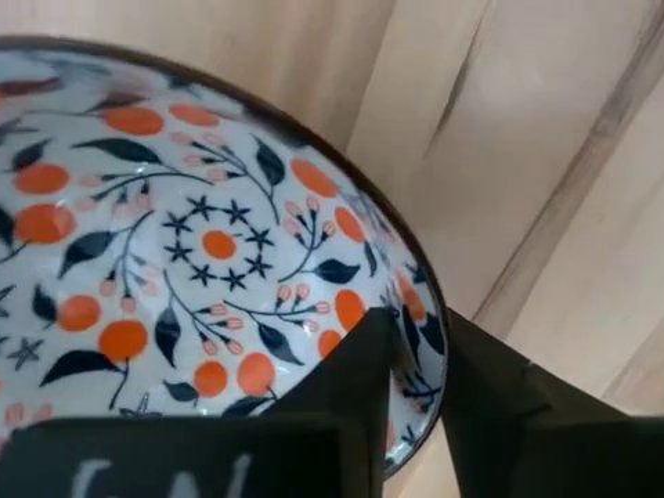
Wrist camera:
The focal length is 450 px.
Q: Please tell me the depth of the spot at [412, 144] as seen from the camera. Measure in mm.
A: 120 mm.
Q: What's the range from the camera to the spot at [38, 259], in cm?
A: Roughly 11.9 cm.
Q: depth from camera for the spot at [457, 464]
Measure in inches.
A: The camera is 3.3 in from the spot at [457, 464].
